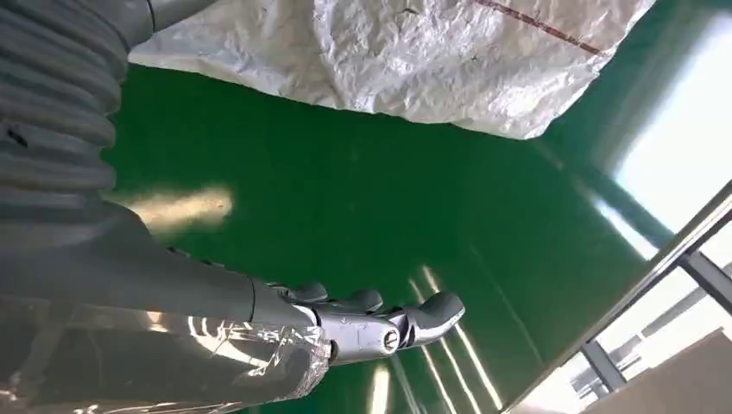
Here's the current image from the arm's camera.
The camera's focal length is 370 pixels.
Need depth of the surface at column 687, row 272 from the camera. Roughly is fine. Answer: 2.4 m
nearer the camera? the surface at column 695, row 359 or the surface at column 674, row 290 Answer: The surface at column 695, row 359
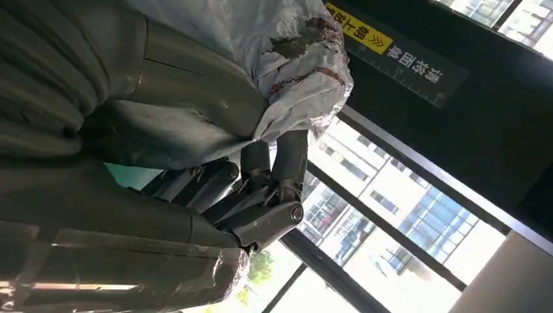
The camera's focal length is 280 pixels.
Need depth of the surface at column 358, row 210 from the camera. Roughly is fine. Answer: 2.6 m
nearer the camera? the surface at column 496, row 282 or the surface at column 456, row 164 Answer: The surface at column 456, row 164
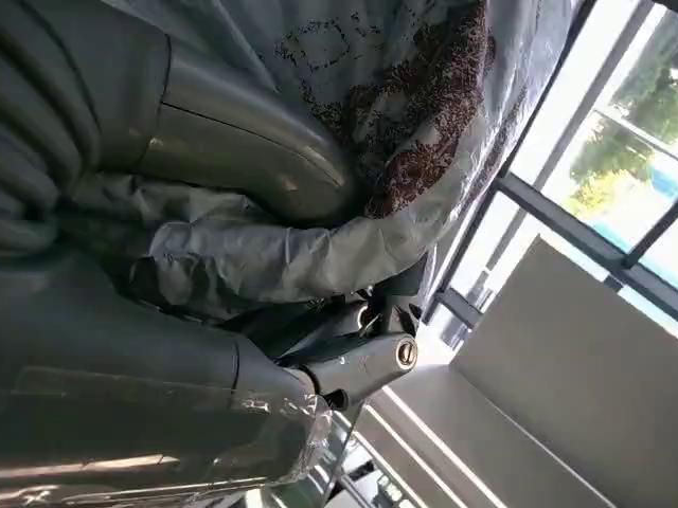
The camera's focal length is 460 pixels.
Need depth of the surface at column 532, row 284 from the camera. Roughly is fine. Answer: 2.8 m
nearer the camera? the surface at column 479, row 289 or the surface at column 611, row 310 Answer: The surface at column 611, row 310
